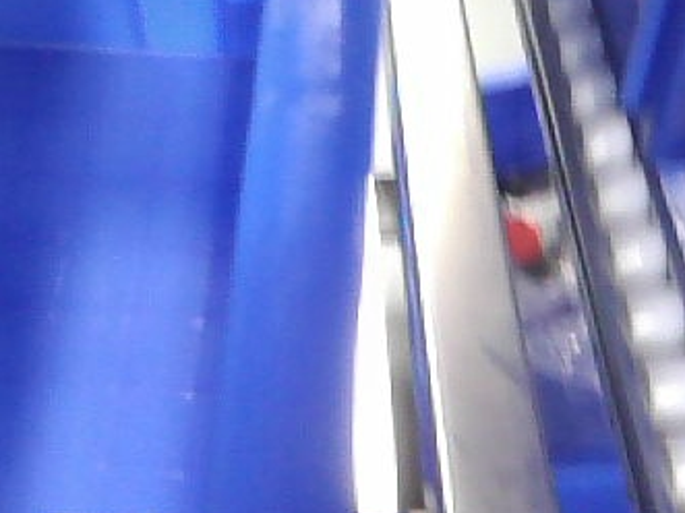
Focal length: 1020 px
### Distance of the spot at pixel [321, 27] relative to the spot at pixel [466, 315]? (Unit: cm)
~27.4 centimetres

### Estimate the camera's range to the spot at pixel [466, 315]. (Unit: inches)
15.9 inches or so.

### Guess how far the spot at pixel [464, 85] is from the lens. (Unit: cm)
It's 50.1 centimetres away.

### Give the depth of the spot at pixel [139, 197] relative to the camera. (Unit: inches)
Approximately 12.1 inches.

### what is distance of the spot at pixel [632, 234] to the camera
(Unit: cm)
49.6 centimetres.

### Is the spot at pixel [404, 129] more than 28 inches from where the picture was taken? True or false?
False.

